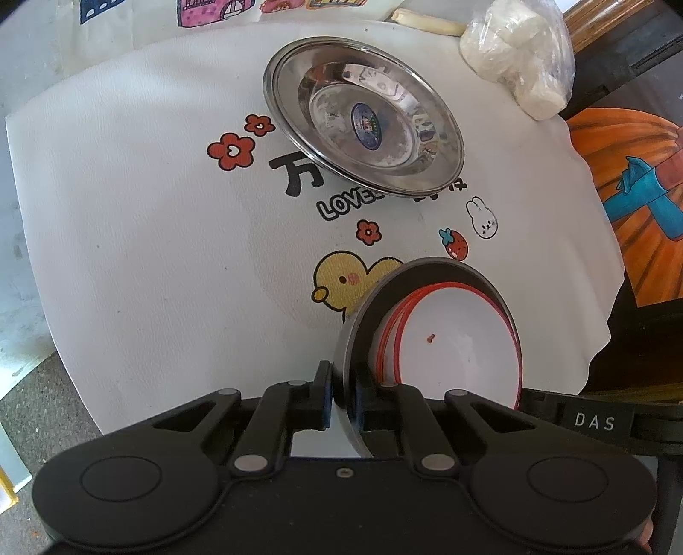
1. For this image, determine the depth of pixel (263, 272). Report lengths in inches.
6.9 inches.
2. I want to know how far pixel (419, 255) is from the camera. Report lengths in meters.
0.222 meters.
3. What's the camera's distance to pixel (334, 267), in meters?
0.193 meters.
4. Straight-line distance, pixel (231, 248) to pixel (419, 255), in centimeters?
12.8 centimeters.
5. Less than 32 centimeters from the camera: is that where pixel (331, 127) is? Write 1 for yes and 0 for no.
1
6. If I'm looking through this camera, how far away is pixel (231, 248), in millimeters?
169 millimeters.
